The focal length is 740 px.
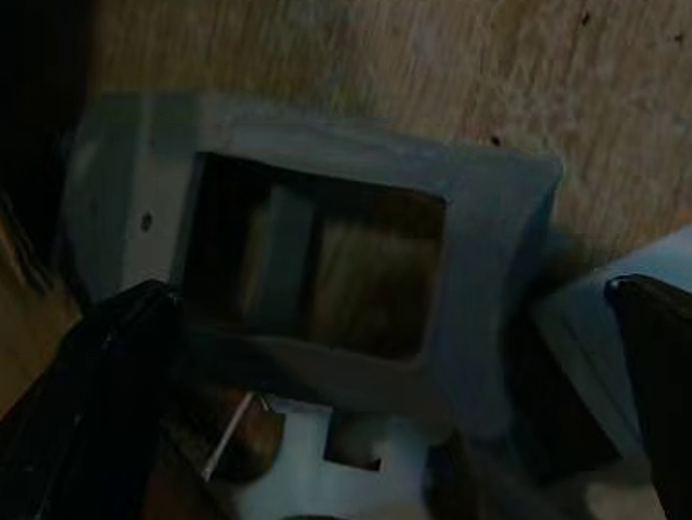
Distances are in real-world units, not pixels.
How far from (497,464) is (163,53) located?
10.8 centimetres

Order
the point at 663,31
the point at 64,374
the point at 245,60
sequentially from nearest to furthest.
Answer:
the point at 64,374 → the point at 663,31 → the point at 245,60

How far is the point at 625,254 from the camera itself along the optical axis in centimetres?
12.9

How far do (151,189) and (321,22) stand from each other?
49 millimetres

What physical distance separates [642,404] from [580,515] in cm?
3.3

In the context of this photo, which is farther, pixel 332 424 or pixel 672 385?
pixel 332 424

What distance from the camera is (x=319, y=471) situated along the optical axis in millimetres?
141

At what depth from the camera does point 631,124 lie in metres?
0.125

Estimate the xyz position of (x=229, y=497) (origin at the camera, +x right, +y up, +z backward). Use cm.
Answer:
(-2.3, -4.6, -14.8)

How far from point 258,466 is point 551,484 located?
0.055 metres

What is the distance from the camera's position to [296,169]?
118 mm

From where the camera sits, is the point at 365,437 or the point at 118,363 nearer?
the point at 118,363

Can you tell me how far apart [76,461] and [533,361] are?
0.254 ft

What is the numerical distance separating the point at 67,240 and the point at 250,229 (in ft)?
0.110

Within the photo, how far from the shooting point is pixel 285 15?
0.146 m

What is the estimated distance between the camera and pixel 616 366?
0.118 metres

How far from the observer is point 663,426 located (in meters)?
0.096

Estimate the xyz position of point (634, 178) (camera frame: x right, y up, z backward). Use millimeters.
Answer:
(50, 14, -127)

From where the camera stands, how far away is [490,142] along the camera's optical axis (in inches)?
5.30

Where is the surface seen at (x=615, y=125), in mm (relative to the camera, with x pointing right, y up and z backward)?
(46, 23, -126)

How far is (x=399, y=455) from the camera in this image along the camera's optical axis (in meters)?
0.135

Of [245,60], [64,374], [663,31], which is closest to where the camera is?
[64,374]

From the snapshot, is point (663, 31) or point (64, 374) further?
point (663, 31)
